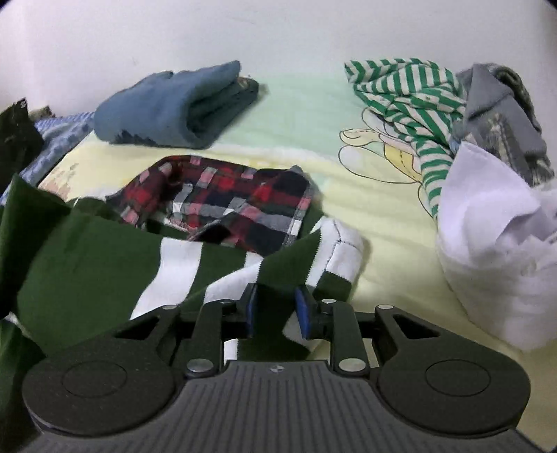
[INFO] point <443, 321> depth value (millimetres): 140
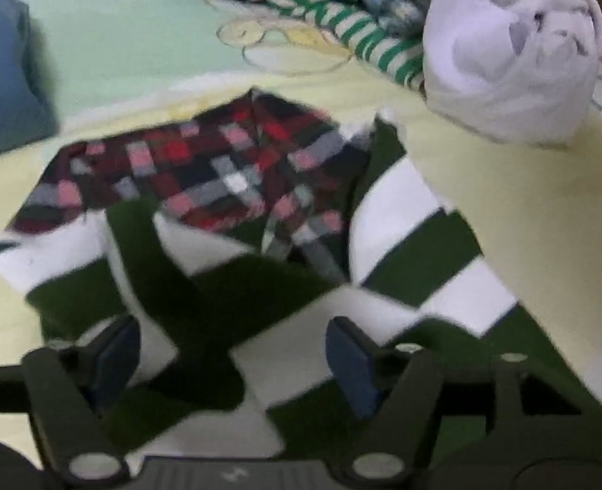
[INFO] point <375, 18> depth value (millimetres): 368
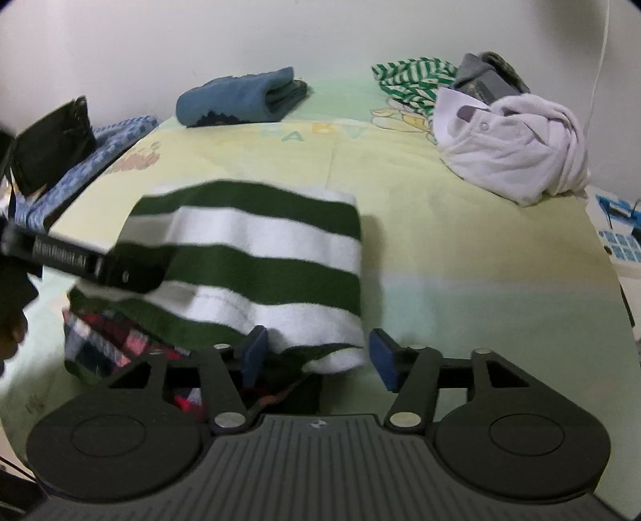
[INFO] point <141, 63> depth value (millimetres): 559
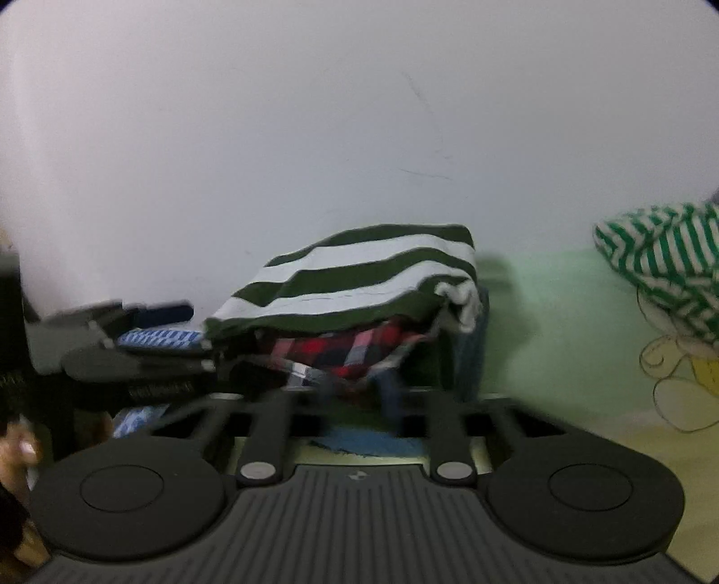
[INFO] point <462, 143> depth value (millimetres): 290
